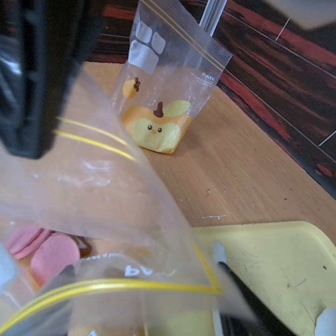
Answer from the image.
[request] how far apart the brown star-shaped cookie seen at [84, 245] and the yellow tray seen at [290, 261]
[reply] It comes to 278 mm.
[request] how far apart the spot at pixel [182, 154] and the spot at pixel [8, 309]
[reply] It comes to 303 mm.
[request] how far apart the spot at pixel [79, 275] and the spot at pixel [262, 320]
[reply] It comes to 166 mm.
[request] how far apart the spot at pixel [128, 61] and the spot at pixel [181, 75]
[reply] It comes to 89 mm.
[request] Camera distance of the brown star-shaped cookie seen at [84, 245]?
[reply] About 201 mm from the camera.
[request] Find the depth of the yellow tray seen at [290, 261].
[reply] Roughly 289 mm.
